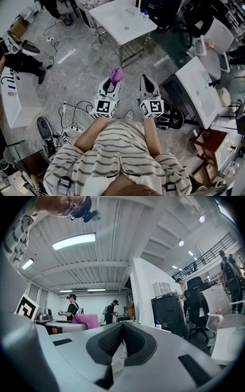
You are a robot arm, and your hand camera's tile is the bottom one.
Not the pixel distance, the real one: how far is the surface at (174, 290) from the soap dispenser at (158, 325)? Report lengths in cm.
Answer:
Best guess: 342.2 centimetres.
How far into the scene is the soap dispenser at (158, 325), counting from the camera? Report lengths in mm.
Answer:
Depth: 630 millimetres.
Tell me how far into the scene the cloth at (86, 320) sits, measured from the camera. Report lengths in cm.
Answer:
I'd say 13.9 centimetres.
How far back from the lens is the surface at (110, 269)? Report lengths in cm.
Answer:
Approximately 246.9 centimetres.
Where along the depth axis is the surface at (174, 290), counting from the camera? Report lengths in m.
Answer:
Around 2.762 metres.
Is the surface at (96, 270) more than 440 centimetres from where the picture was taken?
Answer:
no
